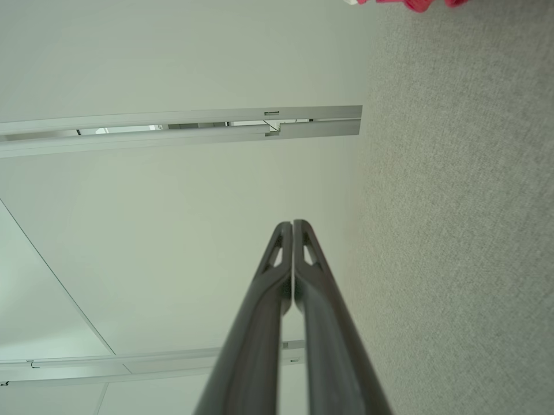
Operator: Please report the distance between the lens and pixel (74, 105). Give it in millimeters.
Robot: 654 millimeters, roughly.
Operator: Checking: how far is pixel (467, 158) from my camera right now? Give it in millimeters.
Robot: It's 174 millimeters away.
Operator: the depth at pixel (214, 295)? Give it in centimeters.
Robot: 103.4 centimeters or so.
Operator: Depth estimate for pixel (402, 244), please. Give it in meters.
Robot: Estimated at 0.265 meters.
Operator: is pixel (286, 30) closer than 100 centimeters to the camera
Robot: Yes
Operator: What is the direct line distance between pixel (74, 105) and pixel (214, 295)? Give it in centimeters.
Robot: roughly 71.9 centimeters
